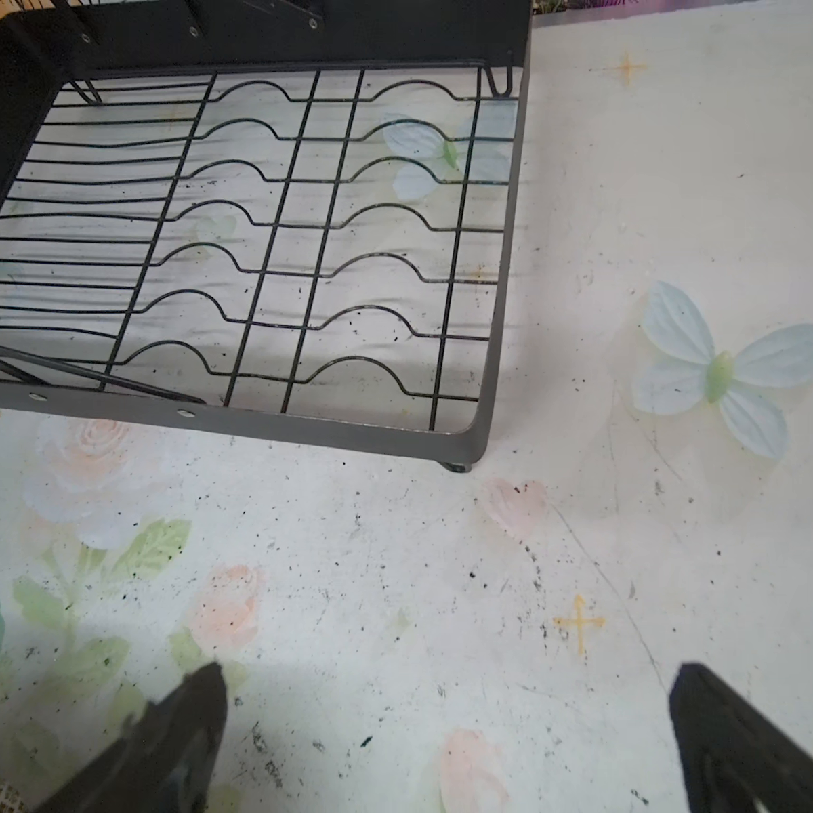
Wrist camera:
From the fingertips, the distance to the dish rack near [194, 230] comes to 340 mm.
